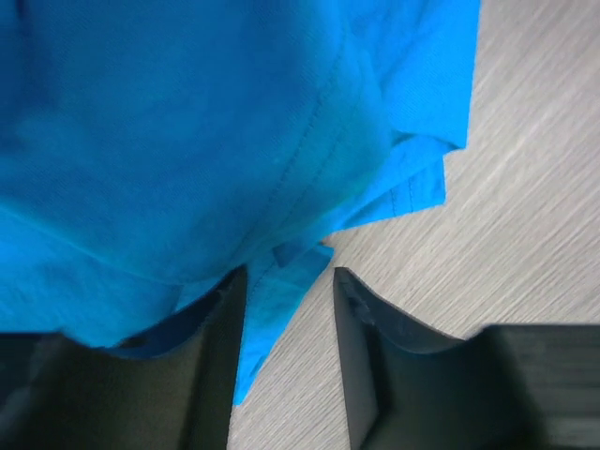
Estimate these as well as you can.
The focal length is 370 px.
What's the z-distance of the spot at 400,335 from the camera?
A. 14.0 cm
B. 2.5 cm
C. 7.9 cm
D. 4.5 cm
C.
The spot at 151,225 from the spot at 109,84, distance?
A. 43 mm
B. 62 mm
A.
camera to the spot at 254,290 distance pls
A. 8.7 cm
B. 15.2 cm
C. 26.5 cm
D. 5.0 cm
B.
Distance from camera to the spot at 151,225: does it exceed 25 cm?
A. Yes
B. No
B.
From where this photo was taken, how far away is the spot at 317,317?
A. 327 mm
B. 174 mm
B.
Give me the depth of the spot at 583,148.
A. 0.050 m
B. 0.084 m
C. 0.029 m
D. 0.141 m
D.
